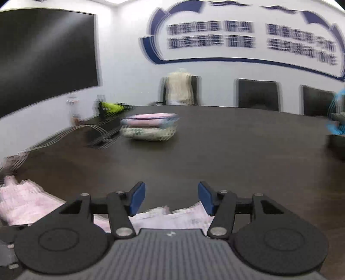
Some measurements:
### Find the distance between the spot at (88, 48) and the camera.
79.9 inches.

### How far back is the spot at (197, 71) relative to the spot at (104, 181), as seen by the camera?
80.2 inches.

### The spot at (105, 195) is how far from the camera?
12.6 inches.

